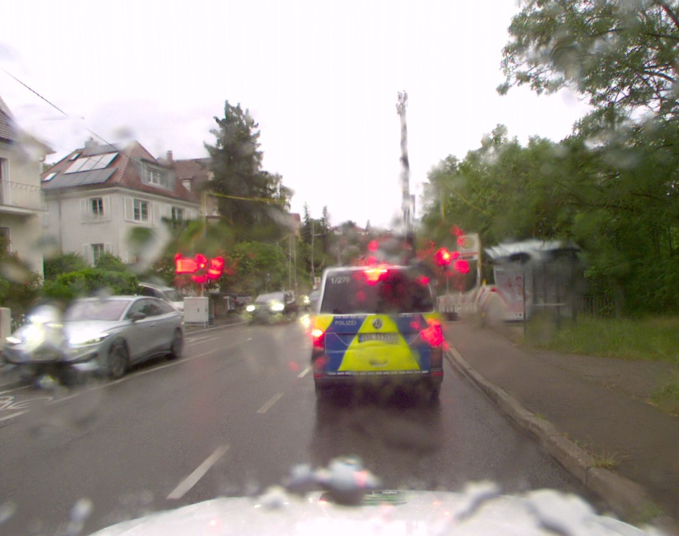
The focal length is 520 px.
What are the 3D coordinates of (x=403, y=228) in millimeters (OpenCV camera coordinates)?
(7185, -4213, 58069)

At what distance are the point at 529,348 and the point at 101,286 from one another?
50.4 ft

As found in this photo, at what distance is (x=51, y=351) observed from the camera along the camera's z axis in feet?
30.9

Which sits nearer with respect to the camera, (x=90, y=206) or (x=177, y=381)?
(x=177, y=381)

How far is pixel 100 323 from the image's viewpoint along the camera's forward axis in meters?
10.0

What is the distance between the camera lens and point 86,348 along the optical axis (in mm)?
9459

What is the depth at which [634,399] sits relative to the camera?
6255 mm

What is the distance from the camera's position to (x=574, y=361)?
9.92 m

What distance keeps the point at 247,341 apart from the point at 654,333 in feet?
37.2

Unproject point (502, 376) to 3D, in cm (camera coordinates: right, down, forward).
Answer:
(278, 182, 873)

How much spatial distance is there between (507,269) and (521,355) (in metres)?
8.36

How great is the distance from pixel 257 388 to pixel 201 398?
3.42 ft

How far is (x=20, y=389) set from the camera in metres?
8.69

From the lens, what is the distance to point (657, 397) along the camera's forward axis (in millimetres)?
6159

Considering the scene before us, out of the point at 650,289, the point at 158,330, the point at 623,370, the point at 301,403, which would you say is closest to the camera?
the point at 301,403

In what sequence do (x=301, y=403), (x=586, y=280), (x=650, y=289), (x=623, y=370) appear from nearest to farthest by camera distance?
(x=301, y=403), (x=623, y=370), (x=650, y=289), (x=586, y=280)

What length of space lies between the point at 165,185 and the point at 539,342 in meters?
33.9

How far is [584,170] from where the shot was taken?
532 inches

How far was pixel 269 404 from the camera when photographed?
737 cm

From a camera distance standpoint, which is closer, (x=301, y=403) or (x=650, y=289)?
(x=301, y=403)

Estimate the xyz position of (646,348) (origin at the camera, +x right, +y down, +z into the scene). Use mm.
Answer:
(6256, 1629, 10427)

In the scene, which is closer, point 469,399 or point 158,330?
point 469,399

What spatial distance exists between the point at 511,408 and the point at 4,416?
6.40 metres
